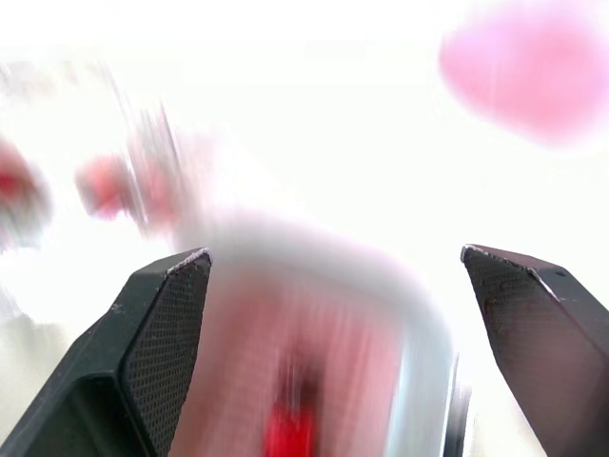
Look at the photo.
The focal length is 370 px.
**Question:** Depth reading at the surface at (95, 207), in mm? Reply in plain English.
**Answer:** From the look of it, the surface at (95, 207) is 267 mm from the camera.

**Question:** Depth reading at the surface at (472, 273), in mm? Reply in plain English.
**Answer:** From the look of it, the surface at (472, 273) is 98 mm from the camera.

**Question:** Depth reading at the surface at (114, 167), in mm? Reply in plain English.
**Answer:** From the look of it, the surface at (114, 167) is 281 mm from the camera.

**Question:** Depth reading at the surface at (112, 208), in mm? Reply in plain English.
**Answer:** From the look of it, the surface at (112, 208) is 268 mm from the camera.

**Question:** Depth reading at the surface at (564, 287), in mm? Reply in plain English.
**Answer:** From the look of it, the surface at (564, 287) is 68 mm from the camera.

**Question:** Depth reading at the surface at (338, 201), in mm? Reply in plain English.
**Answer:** From the look of it, the surface at (338, 201) is 287 mm from the camera.

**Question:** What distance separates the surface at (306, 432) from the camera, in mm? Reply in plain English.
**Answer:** The distance between the lens and the surface at (306, 432) is 208 mm.

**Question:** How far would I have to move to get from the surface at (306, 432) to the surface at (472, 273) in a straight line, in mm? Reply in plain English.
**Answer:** The real-world distance between the surface at (306, 432) and the surface at (472, 273) is approximately 157 mm.

